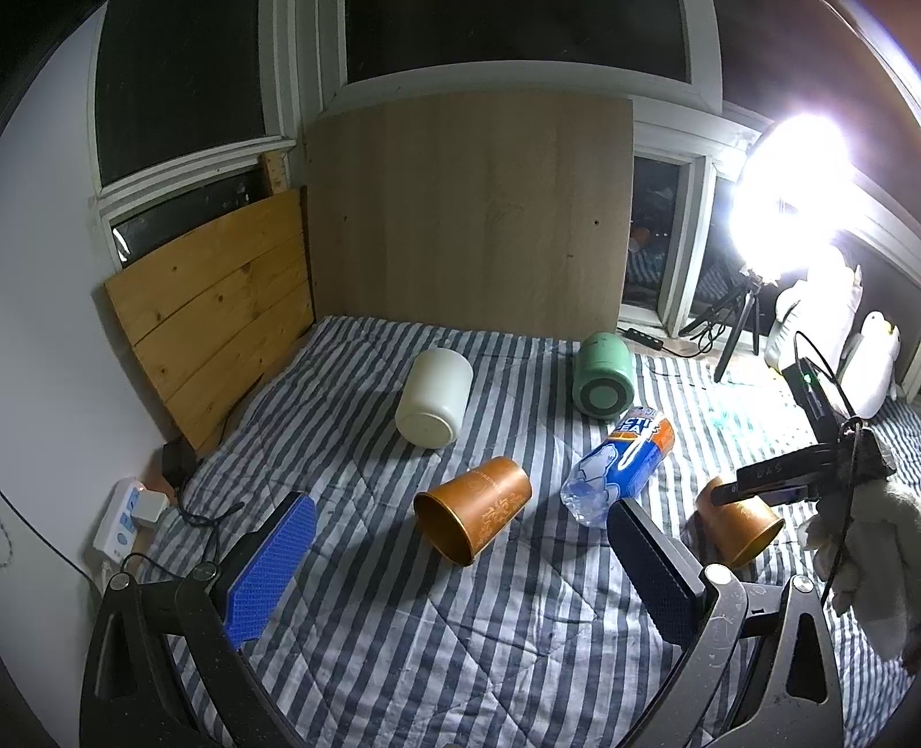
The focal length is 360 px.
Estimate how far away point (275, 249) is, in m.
0.524
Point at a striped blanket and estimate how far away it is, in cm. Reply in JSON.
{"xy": [385, 642], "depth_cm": 22.8}
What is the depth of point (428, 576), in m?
0.277
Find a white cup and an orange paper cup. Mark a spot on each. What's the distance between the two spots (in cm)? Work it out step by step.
White cup: at (436, 390), depth ≈ 37.1 cm
Orange paper cup: at (465, 512), depth ≈ 25.5 cm
Offset in the image plane ≈ 9.6 cm
Depth offset = 37.1 - 25.5 = 11.6 cm
Straight-line distance = √(offset in the image plane² + depth offset²) = √(9.6² + 11.6²) = 15.1 cm
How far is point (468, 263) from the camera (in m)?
0.530
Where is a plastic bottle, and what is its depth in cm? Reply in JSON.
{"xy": [619, 466], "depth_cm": 28.2}
